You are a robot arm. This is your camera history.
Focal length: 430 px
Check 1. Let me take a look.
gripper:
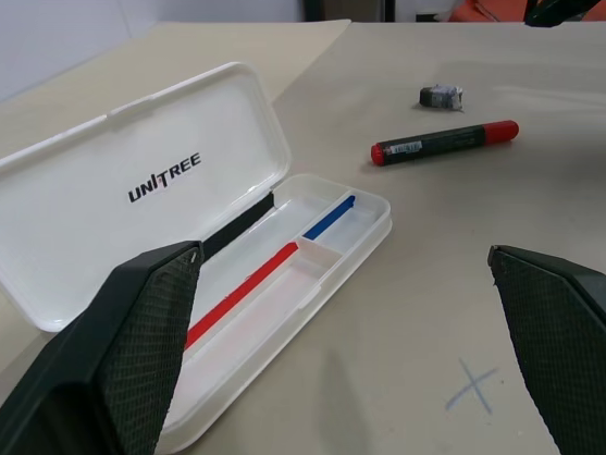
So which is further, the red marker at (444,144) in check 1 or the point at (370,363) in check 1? The red marker at (444,144) in check 1.
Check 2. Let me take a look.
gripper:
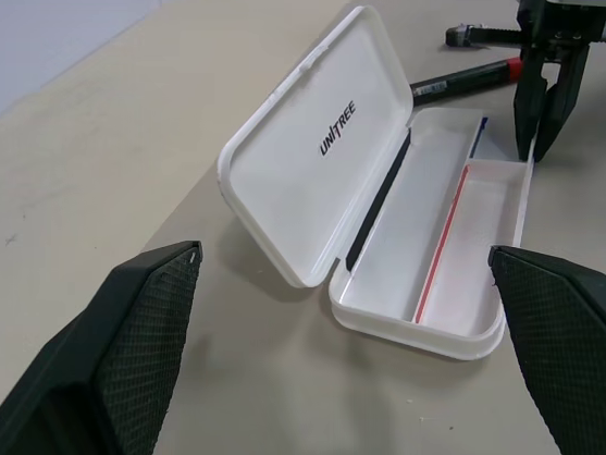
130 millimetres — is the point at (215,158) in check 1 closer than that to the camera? No.
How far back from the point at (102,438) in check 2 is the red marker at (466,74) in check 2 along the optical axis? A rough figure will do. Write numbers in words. Two hundred sixty-eight millimetres.
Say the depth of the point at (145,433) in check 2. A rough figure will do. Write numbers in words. Seventy-one millimetres.
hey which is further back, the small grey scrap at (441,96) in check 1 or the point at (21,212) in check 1 The small grey scrap at (441,96) in check 1.
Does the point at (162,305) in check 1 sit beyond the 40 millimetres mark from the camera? Yes.
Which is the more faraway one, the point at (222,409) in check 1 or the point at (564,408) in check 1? The point at (222,409) in check 1.
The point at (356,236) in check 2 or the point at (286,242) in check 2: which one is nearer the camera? The point at (286,242) in check 2.
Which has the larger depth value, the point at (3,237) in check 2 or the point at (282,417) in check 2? The point at (3,237) in check 2.
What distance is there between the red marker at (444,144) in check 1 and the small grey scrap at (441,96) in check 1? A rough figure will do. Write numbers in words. Ninety-six millimetres.
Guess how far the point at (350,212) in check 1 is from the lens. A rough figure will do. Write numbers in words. Two hundred eighty-seven millimetres.
